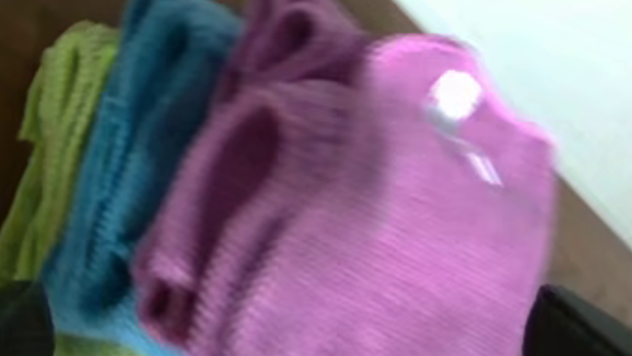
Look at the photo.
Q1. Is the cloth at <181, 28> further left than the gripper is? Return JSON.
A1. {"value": true}

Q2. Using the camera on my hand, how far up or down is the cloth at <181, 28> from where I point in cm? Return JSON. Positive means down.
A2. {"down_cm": -1.0}

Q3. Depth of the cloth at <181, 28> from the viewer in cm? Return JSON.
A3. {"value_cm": 18.7}

